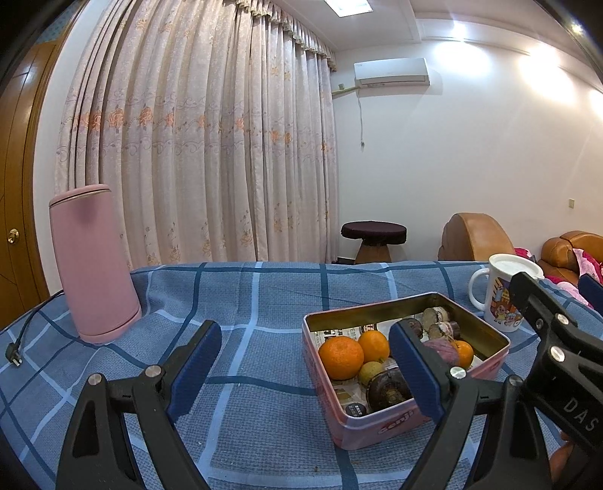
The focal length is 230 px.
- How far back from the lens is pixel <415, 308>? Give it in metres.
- 0.301 metres
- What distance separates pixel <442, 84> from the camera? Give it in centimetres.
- 159.0 centimetres
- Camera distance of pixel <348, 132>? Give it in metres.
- 2.346 metres
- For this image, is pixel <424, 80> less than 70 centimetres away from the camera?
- No
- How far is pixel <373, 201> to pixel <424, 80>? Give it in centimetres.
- 154.2 centimetres
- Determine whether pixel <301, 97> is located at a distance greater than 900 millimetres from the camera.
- Yes
